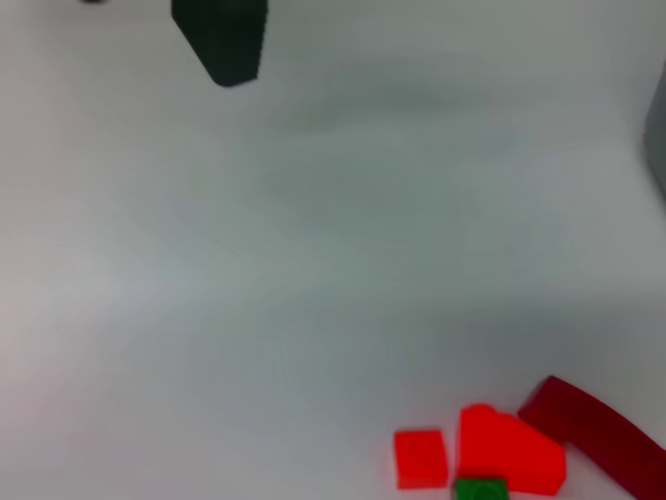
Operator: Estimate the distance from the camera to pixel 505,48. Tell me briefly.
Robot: About 36.9 centimeters from the camera.
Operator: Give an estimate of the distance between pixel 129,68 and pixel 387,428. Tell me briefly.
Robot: Around 26.2 centimeters.
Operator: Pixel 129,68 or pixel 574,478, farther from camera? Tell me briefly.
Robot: Probably pixel 129,68.
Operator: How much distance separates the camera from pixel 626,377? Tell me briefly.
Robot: 22.9 centimeters, roughly.
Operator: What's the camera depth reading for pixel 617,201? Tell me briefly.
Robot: Roughly 28.5 centimeters from the viewpoint.
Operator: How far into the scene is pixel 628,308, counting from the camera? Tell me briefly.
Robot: Somewhere near 24.8 centimeters.
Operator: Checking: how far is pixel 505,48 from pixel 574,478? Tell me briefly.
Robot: About 25.3 centimeters apart.
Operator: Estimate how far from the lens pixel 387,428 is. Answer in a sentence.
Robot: Its depth is about 21.9 centimeters.
